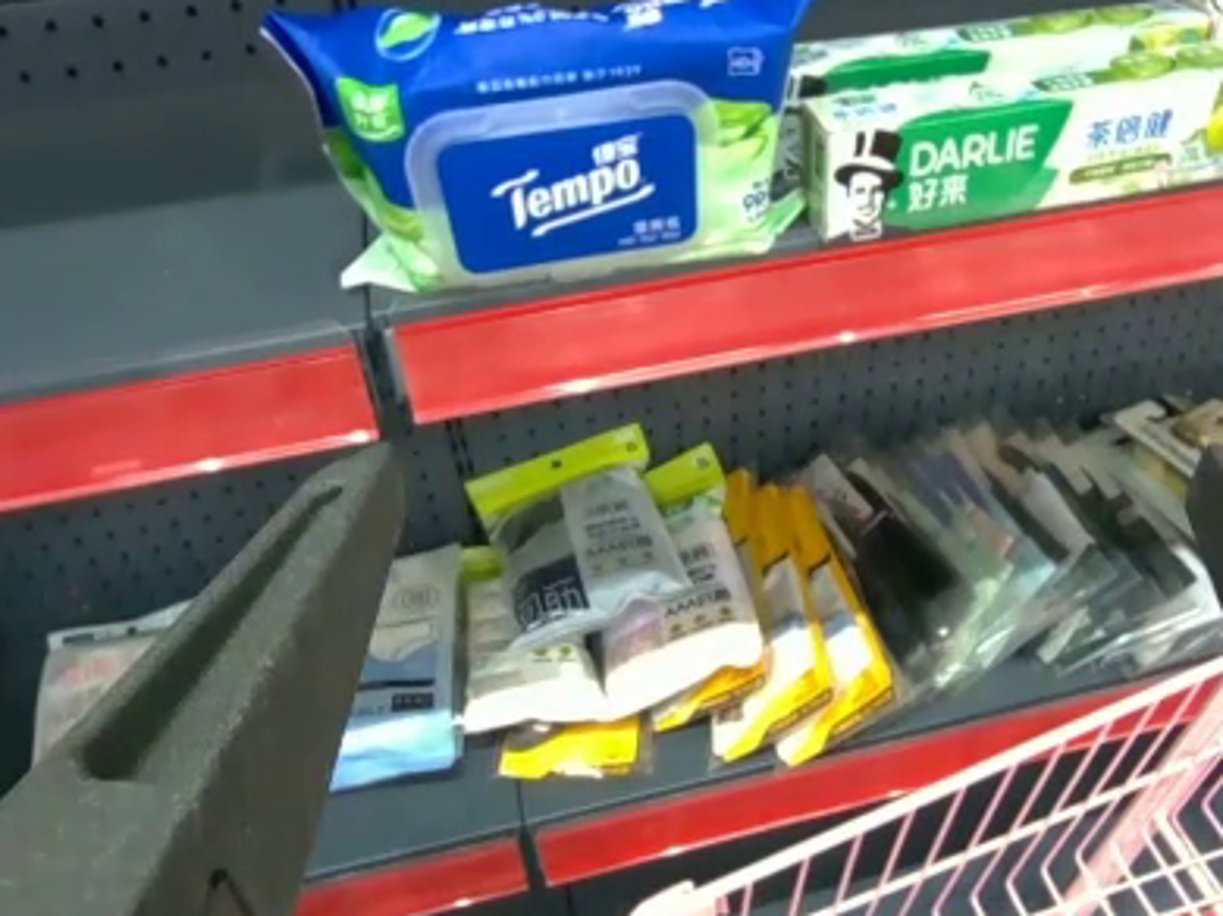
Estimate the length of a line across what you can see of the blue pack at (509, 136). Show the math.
Physical size: about 16.9 cm
Edges: (330, 154), (779, 110)
Apparent size = sqrt((779 - 330)^2 + (154 - 110)^2) = 451 px
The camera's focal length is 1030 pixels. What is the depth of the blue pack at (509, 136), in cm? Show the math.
Depth = focal length * physical size / apparent size = 1030 * 16.9 / 451 = 38.6 cm
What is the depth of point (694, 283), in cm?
42.9
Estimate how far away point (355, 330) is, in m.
0.414
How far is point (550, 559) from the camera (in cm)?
76.1
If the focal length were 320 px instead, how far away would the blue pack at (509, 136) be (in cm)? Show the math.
Depth = focal length * physical size / apparent size = 320 * 16.9 / 451 = 12.0 cm
